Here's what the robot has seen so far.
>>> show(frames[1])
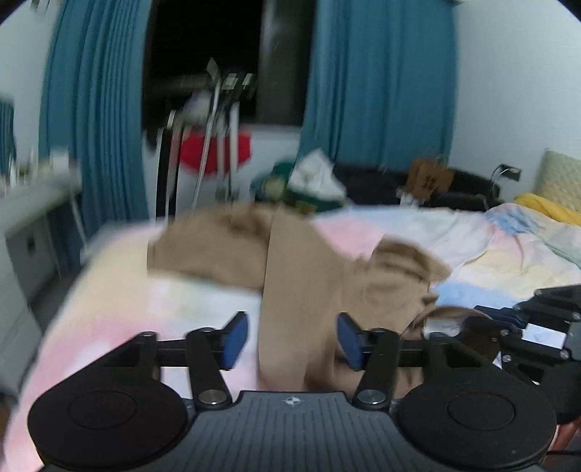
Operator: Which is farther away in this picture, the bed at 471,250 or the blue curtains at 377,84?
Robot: The blue curtains
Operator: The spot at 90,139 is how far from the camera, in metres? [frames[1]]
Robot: Around 1.30 m
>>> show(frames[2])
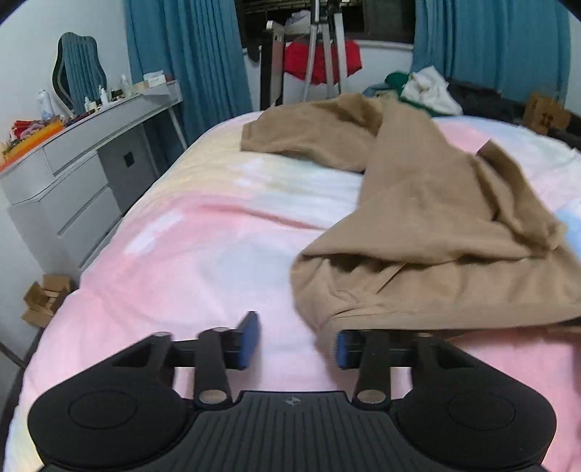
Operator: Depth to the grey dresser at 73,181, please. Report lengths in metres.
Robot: Around 0.79 m
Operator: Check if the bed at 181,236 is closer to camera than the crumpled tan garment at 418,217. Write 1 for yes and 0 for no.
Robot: 0
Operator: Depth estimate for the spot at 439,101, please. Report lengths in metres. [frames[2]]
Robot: Around 0.98 m
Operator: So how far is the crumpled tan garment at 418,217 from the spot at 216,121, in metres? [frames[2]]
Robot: Around 1.83 m
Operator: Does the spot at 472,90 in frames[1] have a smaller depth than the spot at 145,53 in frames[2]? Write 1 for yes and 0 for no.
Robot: 0
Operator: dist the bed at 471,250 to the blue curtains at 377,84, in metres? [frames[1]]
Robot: Around 1.55 m
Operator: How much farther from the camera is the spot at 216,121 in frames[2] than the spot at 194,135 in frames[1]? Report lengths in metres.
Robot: 0.45 m
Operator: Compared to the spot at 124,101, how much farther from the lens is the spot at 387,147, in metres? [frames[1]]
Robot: Around 0.53 m
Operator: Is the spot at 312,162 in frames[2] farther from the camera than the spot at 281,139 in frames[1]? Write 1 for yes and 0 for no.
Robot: 0
